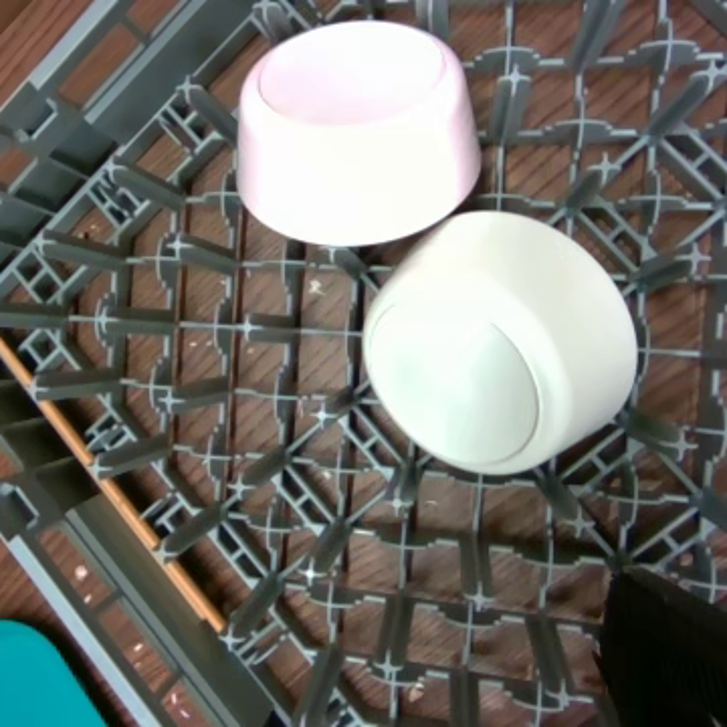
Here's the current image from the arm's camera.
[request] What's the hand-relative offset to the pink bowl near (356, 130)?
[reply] 26 millimetres right; 46 millimetres up; 205 millimetres forward
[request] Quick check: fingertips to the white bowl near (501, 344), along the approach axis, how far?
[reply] 158 millimetres
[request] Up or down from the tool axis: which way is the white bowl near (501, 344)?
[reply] down
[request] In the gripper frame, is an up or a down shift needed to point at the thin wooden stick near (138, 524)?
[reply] down
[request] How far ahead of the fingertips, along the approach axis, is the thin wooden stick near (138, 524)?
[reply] 244 millimetres
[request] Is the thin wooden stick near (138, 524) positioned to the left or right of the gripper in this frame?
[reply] left
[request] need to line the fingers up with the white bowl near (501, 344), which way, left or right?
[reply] right
